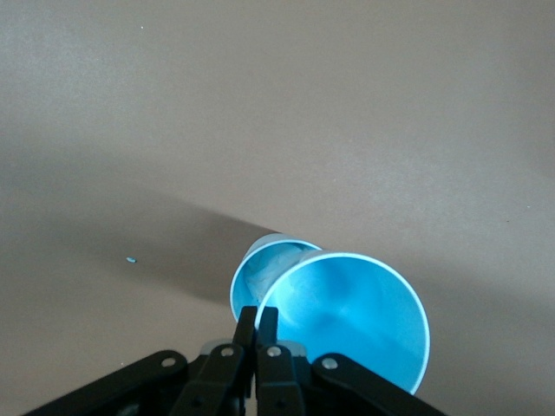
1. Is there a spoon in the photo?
No, there isn't.
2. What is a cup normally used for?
A cup is normally used for holding drinks.
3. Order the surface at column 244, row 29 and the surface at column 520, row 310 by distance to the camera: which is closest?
The surface at column 244, row 29.
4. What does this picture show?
A black gripper is at two blue cups, one partly behind the other, on a plain greyish-beige surface.
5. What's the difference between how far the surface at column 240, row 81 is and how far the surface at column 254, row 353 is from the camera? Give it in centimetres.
15.1 cm.
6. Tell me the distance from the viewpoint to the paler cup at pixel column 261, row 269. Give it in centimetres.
26.7 cm.
